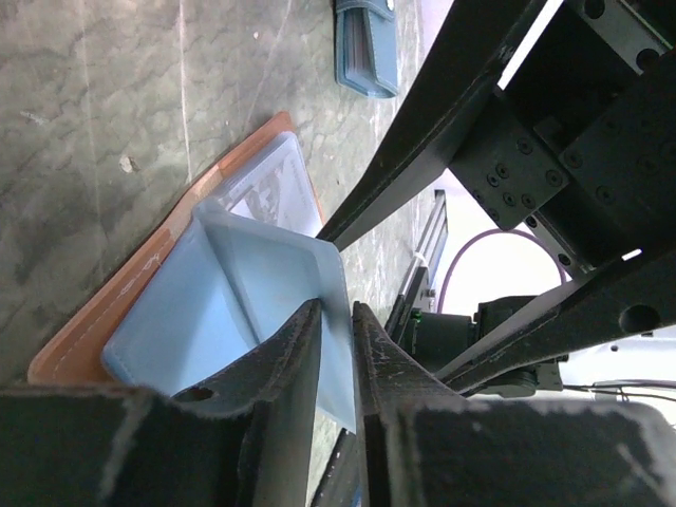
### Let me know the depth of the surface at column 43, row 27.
The camera is 11.6 centimeters from the surface at column 43, row 27.

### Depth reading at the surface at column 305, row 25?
Its depth is about 24.9 centimeters.

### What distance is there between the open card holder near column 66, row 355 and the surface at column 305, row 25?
Estimated: 20.4 centimeters.

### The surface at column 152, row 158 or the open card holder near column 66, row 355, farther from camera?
The surface at column 152, row 158 is further.

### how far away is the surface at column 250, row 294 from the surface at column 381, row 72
About 19.0 centimeters apart.

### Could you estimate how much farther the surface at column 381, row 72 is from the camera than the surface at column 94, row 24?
Roughly 16.8 centimeters.

